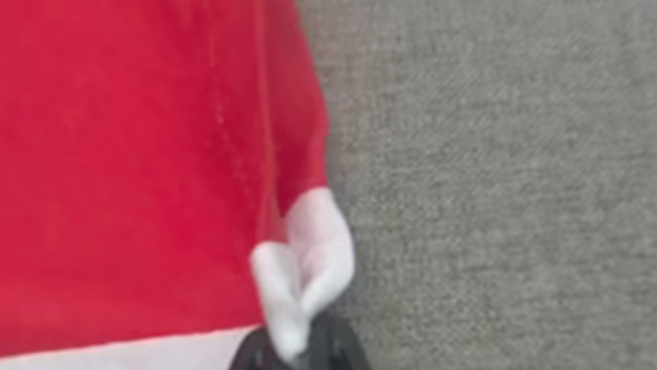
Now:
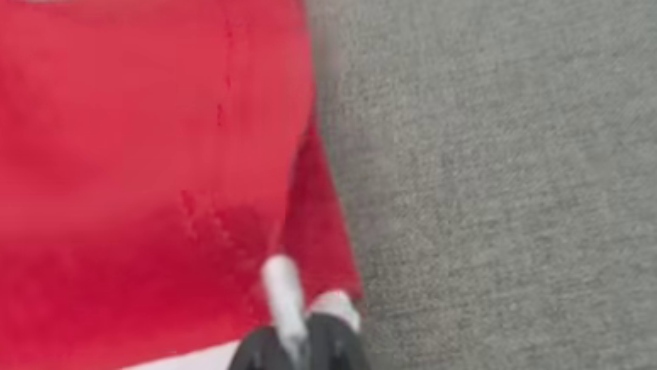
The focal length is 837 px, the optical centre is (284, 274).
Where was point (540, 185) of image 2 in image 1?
[395, 28]
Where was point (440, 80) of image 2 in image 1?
out of view
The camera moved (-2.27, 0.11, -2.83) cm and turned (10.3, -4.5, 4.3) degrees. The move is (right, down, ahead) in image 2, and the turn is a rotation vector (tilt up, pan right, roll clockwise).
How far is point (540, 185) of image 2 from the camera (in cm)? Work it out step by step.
In image 1: (395, 28)
Lens distortion: small
Corrected for the turn = (395, 28) rotated by (-10.3, 4.5, -4.3) degrees = (445, 173)
Parallax in x = 445 - 540 = -95 px
Pixels from centre = 445 - 284 = 161 px
Depth = (focal length * move right - pixels from centre * move ahead) / parallax = (837 * (-2.27) - 161 * (-2.83)) / (-95) = (-1899.99 - (-455.63)) / (-95) = -1444.36 / (-95) = 15.2 cm
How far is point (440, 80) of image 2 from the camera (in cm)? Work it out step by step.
In image 1: out of view, so can't triangulate
Depth: about 17.2 cm
